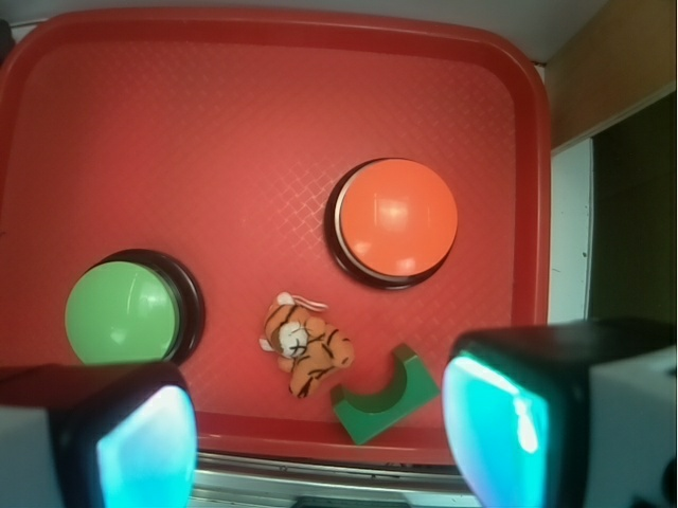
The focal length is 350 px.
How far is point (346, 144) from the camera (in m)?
0.248
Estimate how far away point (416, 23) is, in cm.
24.5
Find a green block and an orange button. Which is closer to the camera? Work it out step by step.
Green block: pixel (384, 395), depth ≈ 22.6 cm
Orange button: pixel (399, 219), depth ≈ 20.2 cm
Comparison: 20.2 < 22.6
Closer to the camera: orange button
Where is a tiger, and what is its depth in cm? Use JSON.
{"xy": [305, 343], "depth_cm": 21.0}
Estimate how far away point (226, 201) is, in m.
0.243
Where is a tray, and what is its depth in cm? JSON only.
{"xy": [266, 118], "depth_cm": 24.8}
